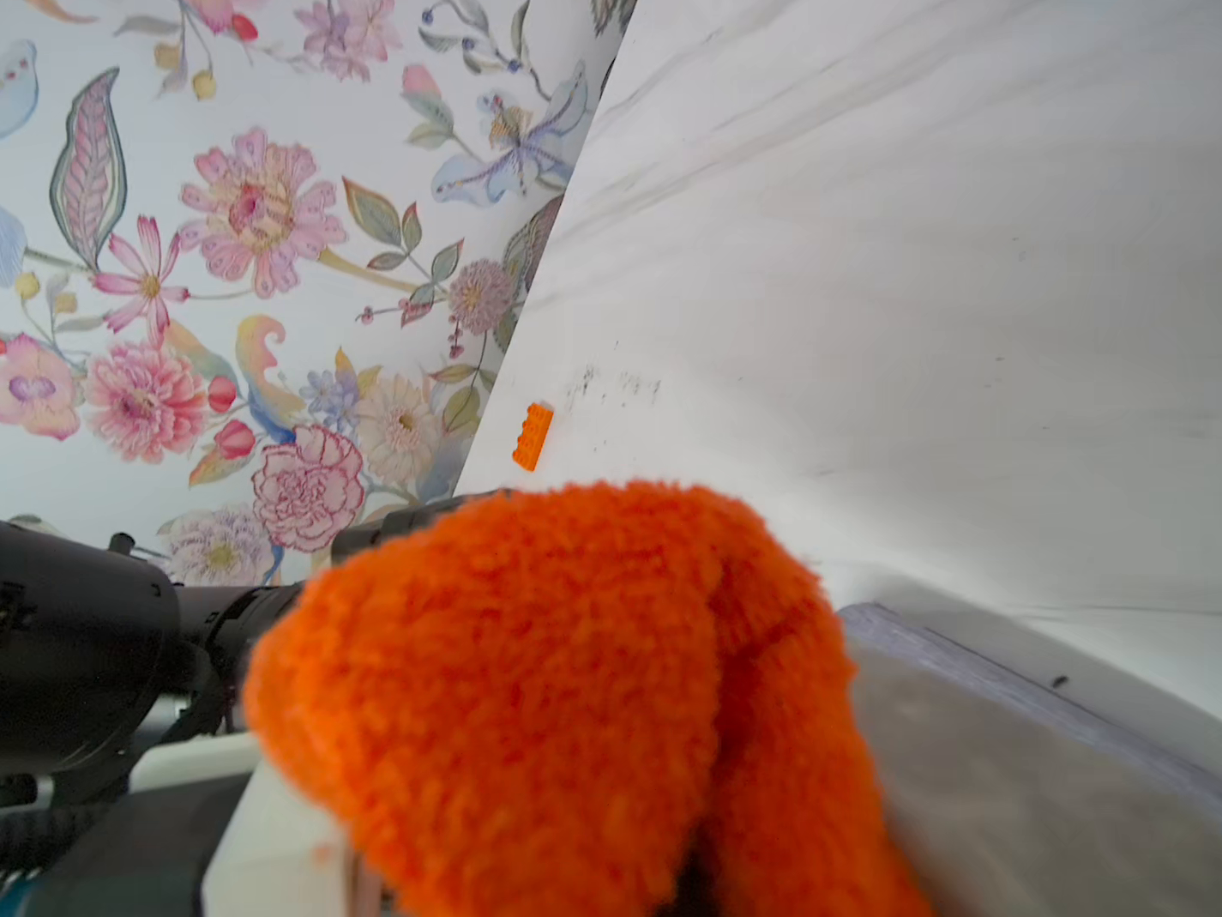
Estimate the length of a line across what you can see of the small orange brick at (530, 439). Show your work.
Physical size ~ 6.6 cm
Edge pixels: (522, 466), (542, 405)
Size in the image = sqrt((542 - 522)**2 + (466 - 405)**2) = 64 px
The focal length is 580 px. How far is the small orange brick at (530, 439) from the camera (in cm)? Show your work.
Distance = focal length * physical size / size in the image = 580 * 6.6 / 64 = 59.8 cm
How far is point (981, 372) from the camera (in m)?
0.306
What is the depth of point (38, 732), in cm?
14.4
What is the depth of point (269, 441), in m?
0.681
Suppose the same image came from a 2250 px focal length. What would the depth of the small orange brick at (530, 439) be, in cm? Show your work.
Distance = focal length * physical size / size in the image = 2250 * 6.6 / 64 = 232.0 cm
